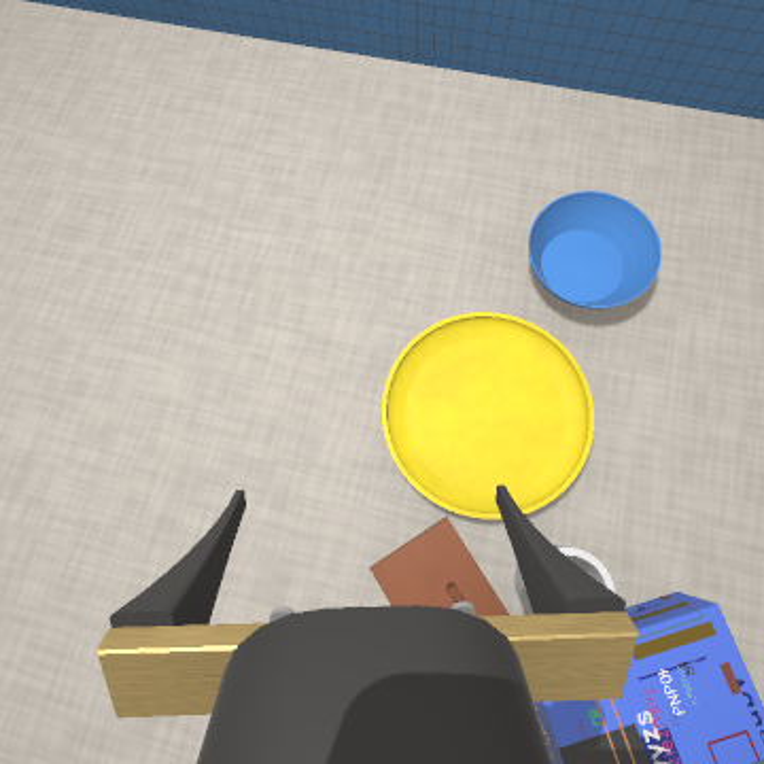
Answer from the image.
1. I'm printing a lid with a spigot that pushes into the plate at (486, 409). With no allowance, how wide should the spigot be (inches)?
5.4
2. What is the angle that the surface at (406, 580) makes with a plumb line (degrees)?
90
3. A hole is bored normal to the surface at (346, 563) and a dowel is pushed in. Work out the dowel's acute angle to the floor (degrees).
90
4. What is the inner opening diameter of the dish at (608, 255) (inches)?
3.6
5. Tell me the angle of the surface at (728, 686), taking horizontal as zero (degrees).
0
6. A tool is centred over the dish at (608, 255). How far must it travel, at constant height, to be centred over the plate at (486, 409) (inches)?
5.5
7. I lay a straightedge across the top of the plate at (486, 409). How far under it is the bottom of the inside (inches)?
0.4
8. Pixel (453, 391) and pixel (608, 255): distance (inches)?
6.3
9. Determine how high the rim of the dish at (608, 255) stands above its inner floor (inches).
1.0
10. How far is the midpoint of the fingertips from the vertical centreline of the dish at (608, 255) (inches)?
9.0
